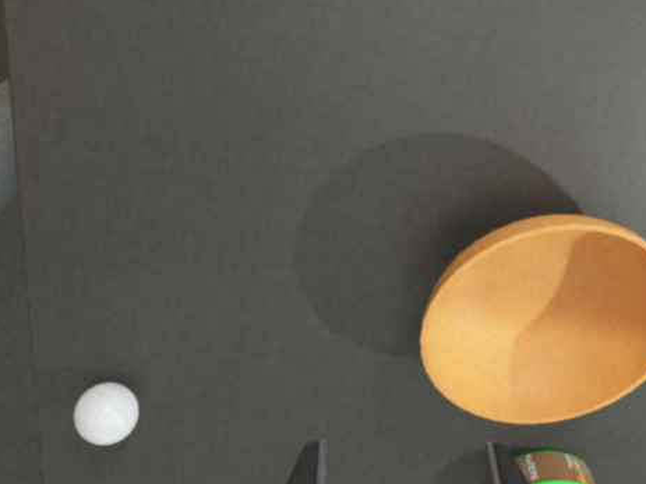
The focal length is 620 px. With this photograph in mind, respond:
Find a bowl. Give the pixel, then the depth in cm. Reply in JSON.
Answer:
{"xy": [550, 320], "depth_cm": 39.3}

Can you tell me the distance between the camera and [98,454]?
1.572ft

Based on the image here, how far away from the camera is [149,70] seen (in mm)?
316

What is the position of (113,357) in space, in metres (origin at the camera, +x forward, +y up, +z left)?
(0.424, -0.078, 0.140)

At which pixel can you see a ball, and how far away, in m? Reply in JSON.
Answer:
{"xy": [106, 413], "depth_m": 0.407}

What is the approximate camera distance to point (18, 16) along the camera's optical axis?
304mm

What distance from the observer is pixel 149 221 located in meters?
0.365

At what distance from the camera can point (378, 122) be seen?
12.87 inches

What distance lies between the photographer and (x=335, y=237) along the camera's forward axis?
368 millimetres

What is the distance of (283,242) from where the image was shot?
14.57 inches

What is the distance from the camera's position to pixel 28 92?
0.324 meters
